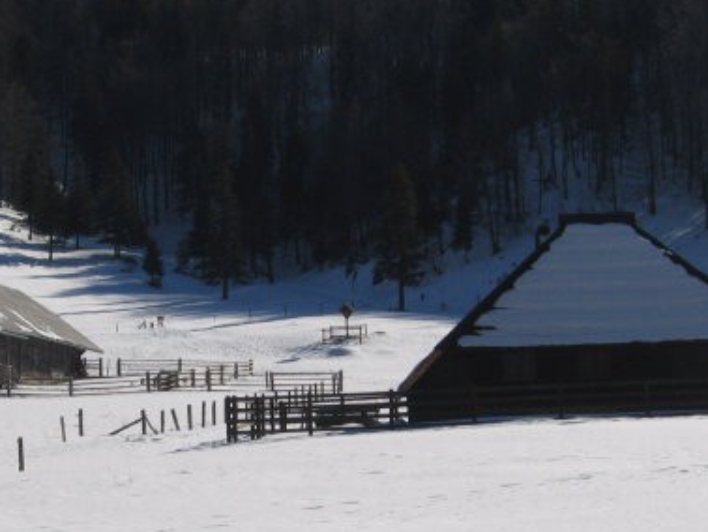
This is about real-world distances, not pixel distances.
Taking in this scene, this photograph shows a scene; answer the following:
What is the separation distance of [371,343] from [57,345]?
18.5 meters

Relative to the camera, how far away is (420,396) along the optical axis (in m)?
32.4

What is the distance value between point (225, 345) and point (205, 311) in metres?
12.3

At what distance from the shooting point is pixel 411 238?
263 ft

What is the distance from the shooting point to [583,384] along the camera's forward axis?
32.0 m

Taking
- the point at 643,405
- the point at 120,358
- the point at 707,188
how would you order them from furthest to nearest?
the point at 707,188 → the point at 120,358 → the point at 643,405

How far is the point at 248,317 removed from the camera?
74.6 meters

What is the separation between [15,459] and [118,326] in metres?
42.9

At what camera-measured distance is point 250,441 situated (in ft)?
93.6

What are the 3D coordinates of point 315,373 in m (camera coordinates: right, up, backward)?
(-1.90, -5.36, -53.07)

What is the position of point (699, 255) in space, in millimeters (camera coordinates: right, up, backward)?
(23895, 616, -76922)

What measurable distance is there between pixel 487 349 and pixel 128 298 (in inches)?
1948

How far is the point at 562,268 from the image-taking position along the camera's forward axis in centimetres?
3591

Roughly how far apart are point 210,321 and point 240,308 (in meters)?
7.10

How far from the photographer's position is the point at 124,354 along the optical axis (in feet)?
203

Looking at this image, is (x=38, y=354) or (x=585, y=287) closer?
(x=585, y=287)

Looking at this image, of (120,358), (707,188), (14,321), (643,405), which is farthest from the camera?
(707,188)

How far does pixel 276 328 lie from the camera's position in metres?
69.2

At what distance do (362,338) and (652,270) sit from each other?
29.8 metres

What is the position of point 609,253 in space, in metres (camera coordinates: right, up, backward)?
(8.45, 0.37, -36.53)

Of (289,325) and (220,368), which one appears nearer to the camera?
(220,368)

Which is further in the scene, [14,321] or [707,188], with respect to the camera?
[707,188]

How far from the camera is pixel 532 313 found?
34.3 m
